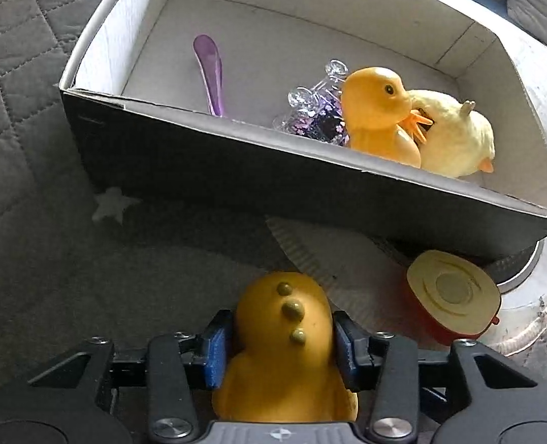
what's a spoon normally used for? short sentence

It's used for scooping, stirring or eating food.

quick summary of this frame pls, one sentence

A black gripper holds a bumpy orange-yellow toy over grey fabric, near an open box with a few small items in it.

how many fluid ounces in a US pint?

16 fl oz

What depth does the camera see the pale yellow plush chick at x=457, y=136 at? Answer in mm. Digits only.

199

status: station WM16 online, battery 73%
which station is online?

WM16

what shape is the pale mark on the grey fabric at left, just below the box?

a star

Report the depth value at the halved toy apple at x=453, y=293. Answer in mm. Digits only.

177

